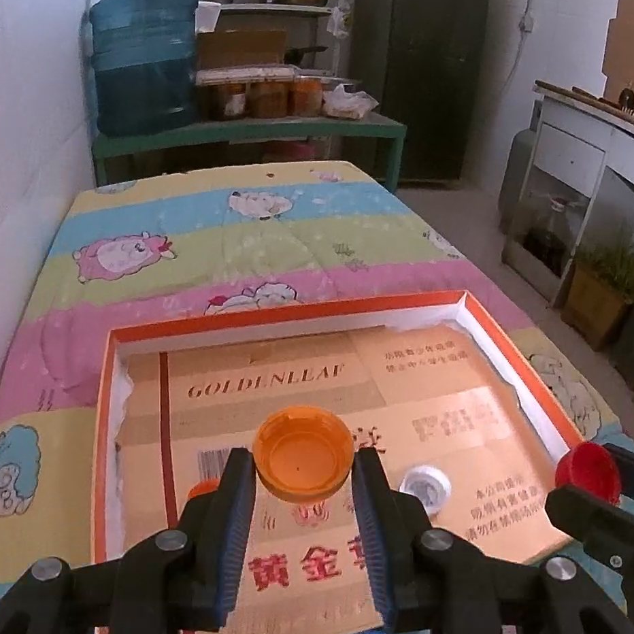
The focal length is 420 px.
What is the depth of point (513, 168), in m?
1.54
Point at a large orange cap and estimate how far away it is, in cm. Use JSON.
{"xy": [303, 456], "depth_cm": 12.6}
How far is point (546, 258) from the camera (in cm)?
136.7
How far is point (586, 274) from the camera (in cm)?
113.5
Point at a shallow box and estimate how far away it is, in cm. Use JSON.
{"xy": [514, 353], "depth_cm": 29.8}
